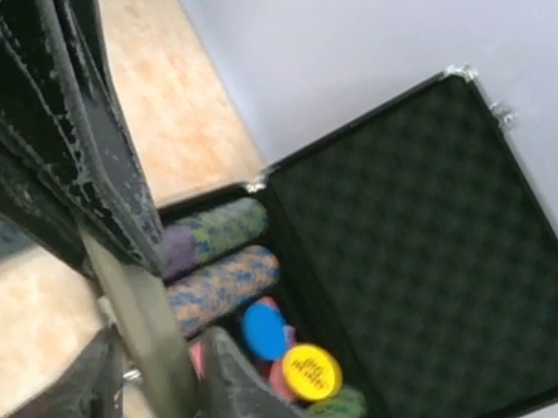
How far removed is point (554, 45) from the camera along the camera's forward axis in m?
0.605

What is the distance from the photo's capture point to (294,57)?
71.7 cm

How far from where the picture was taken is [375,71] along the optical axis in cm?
68.0

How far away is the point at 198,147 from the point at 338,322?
0.217 metres

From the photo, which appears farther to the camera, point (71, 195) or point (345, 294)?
point (345, 294)

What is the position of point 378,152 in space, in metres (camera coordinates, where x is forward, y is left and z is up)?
(0.611, -0.087, 0.050)

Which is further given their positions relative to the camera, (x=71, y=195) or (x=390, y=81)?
(x=390, y=81)

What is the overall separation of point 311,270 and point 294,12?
10.91 inches

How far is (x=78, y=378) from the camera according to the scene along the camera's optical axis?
0.344ft

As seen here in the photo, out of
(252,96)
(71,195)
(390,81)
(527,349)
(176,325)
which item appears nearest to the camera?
(71,195)

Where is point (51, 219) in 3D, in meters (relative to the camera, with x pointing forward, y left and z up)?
(0.115, 0.042, -0.002)

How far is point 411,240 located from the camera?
24.08 inches

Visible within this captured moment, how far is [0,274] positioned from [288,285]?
0.281 metres

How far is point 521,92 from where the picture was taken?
62.4 centimetres

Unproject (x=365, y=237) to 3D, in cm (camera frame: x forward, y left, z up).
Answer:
(61.8, -7.7, -2.7)

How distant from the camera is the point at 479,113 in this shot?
23.39 inches

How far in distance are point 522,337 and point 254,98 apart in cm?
37.1

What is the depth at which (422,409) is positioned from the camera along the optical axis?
0.614 meters

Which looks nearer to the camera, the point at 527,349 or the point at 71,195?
the point at 71,195

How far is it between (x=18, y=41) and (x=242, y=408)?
0.064m

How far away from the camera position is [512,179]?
23.40 inches

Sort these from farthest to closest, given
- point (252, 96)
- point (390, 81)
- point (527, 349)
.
1. point (252, 96)
2. point (390, 81)
3. point (527, 349)

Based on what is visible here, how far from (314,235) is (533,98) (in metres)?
0.226
